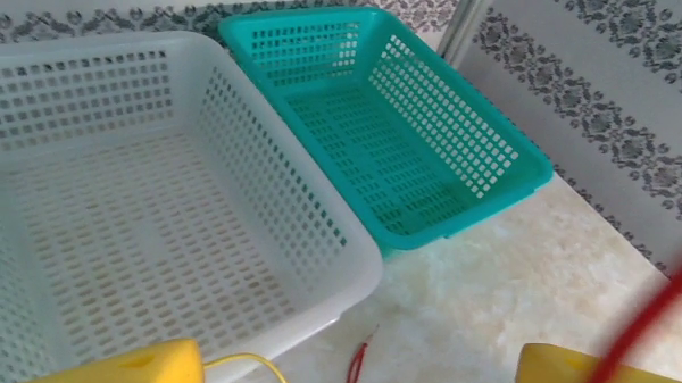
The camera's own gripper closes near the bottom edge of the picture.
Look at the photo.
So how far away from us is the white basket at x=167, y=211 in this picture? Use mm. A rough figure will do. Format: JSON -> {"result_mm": 440}
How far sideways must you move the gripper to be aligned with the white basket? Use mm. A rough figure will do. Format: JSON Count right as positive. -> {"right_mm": -189}
